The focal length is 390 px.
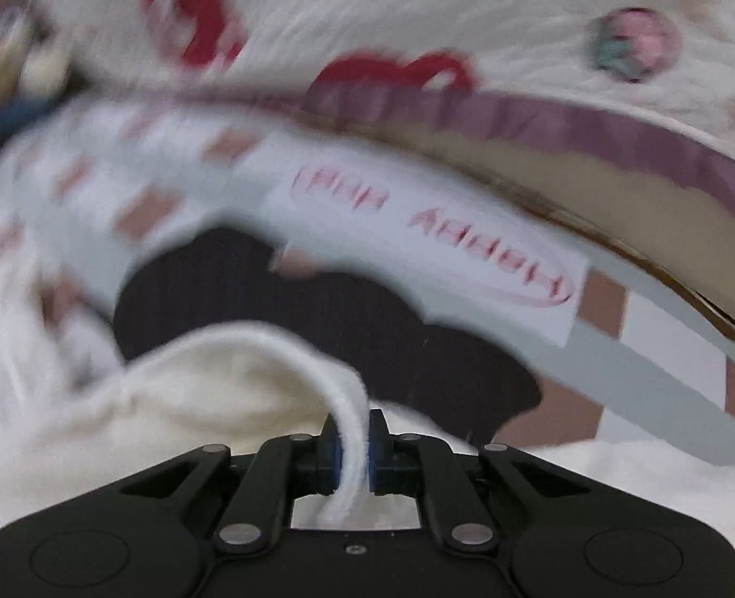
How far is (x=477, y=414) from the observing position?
243 millimetres

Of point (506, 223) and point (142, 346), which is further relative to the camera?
point (506, 223)

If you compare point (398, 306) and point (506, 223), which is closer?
point (398, 306)

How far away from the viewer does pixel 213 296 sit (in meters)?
0.295

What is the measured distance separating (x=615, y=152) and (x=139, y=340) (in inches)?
16.59

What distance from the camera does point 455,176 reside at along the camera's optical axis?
15.23 inches

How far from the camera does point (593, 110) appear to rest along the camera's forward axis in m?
0.264

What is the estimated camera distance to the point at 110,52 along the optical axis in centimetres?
53.4

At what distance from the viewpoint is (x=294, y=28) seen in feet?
1.184

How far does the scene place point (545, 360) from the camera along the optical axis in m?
0.268

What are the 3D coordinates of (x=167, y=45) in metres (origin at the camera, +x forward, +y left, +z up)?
(0.477, 0.312, 0.415)

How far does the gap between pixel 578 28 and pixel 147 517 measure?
1.215ft

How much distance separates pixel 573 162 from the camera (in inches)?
12.20

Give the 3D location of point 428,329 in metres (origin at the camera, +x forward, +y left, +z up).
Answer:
(0.280, -0.043, -0.022)

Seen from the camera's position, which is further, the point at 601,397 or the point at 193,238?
the point at 193,238

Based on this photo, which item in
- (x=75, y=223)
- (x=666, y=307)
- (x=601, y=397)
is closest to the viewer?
(x=601, y=397)

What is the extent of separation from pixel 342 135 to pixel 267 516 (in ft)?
1.430

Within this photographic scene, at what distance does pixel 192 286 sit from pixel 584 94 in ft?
1.193

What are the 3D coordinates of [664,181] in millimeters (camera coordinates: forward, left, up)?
(260, -257, 107)

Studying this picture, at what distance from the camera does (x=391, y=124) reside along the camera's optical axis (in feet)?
1.309

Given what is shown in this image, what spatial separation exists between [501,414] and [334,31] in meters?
0.389

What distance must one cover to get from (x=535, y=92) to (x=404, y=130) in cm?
15.2

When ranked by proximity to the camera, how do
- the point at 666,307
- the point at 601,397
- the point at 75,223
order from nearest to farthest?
1. the point at 601,397
2. the point at 666,307
3. the point at 75,223
